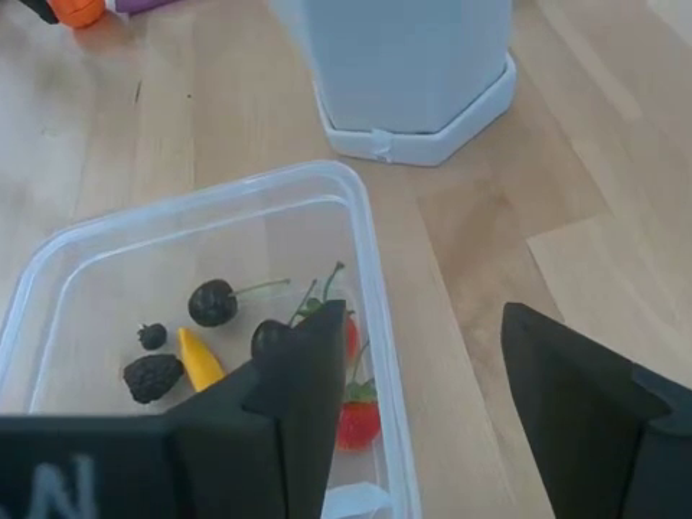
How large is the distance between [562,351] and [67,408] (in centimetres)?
27.2

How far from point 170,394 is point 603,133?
270 millimetres

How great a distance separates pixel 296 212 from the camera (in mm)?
220

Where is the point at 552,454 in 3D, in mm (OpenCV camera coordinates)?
(37, 35, 81)

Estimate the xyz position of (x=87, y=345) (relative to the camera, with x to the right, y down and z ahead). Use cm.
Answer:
(-13.1, 4.4, 25.1)

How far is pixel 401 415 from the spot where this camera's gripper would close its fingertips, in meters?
0.048

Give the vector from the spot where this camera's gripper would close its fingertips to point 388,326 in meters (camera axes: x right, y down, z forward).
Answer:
(-0.004, 0.003, 0.047)

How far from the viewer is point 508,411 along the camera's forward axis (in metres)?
0.199

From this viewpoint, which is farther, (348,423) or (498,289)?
(498,289)

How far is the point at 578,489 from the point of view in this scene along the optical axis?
73 millimetres

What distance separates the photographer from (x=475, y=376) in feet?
0.691

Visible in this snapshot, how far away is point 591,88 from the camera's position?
0.272 meters

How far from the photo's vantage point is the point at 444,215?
258 mm

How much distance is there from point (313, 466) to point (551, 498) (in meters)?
0.044

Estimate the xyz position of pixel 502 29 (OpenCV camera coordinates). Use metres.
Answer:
(0.083, -0.122, 0.245)

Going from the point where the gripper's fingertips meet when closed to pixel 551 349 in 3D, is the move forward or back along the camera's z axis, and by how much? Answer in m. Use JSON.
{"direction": "back", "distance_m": 0.028}

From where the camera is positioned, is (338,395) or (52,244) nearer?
(338,395)

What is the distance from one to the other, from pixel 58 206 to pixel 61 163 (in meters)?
0.047

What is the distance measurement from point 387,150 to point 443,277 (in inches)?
3.30

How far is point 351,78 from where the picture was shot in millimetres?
236

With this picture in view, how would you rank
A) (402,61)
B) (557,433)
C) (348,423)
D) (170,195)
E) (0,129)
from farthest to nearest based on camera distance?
1. (0,129)
2. (170,195)
3. (402,61)
4. (348,423)
5. (557,433)

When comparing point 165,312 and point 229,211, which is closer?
point 229,211

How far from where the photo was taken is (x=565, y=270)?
223 mm

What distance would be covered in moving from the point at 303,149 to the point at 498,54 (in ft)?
0.436

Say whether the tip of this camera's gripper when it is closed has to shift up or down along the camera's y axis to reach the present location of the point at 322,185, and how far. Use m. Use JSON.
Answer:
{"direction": "up", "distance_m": 0.050}

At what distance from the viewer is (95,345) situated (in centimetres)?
25.7

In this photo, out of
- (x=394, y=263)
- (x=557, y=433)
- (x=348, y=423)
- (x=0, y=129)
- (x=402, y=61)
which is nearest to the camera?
(x=557, y=433)
